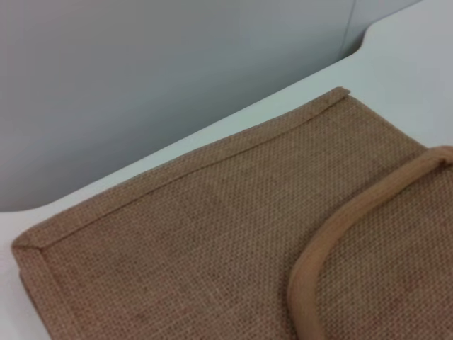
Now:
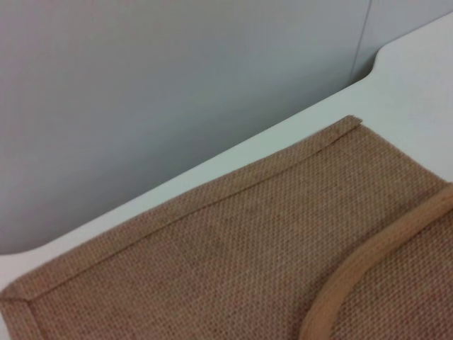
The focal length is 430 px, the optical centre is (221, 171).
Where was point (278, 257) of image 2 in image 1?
[271, 213]
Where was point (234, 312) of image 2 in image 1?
[231, 260]
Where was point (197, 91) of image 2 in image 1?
[195, 60]
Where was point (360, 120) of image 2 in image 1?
[348, 91]
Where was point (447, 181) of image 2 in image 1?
[427, 147]
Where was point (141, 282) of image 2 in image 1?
[145, 234]
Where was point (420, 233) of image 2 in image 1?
[400, 193]
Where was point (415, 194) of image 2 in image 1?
[397, 159]
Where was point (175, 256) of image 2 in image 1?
[176, 211]
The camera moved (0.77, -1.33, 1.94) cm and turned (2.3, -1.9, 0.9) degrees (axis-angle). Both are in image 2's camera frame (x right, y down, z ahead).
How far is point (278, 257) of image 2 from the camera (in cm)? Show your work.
Same point in image 1: (271, 213)
Lens distortion: small
Corrected for the turn = (271, 213) rotated by (-2.3, 1.9, -0.9) degrees = (287, 230)
Shift in y = 230 - 257 = -27 px
Pixels from centre = 230 - 171 = 59 px
Depth = (focal length * move down - pixels from centre * move ahead) / shift = (430 * (-1.33) - 59 * 1.94) / (-27) = (-571.9 - 114.46) / (-27) = -686.36 / (-27) = 25.4 cm
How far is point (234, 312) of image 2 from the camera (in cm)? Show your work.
Same point in image 1: (231, 260)
Lens distortion: small
Corrected for the turn = (231, 260) rotated by (-2.3, 1.9, -0.9) degrees = (247, 278)
Shift in y = 278 - 312 = -34 px
Pixels from centre = 278 - 171 = 107 px
Depth = (focal length * move down - pixels from centre * move ahead) / shift = (430 * (-1.33) - 107 * 1.94) / (-34) = (-571.9 - 207.58) / (-34) = -779.48 / (-34) = 22.9 cm
